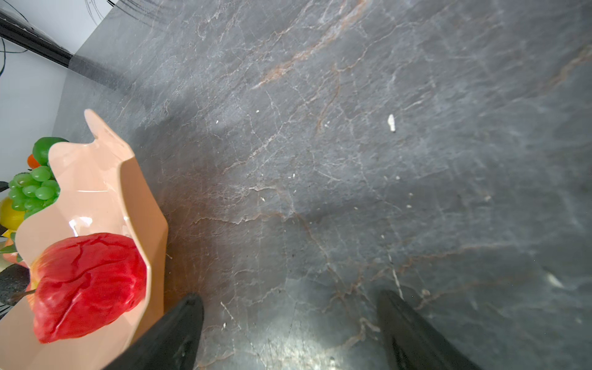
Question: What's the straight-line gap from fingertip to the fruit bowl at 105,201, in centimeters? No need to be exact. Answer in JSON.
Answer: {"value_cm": 24}

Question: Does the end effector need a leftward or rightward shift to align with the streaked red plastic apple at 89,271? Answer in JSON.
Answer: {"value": "left"}

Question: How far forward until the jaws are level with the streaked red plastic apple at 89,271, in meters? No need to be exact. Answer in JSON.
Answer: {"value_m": 0.04}

